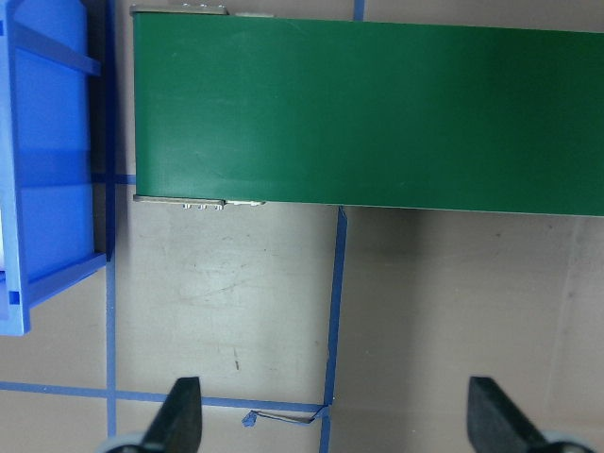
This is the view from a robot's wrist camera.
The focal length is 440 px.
Query: 30 in: is the spot at pixel (x=454, y=122) farther than that from the camera? Return a boolean.
Result: false
Query: How far off is the spot at pixel (x=442, y=366) from the spot at pixel (x=454, y=122), in inches?
Result: around 10.4 in
Query: What's the distance from my viewpoint to the spot at pixel (x=399, y=398), in inches?
Result: around 19.0 in
Query: Please report how much more distance separates the camera from the spot at pixel (x=442, y=366) than from the spot at pixel (x=364, y=75). (in inches)
Result: around 4.4 in
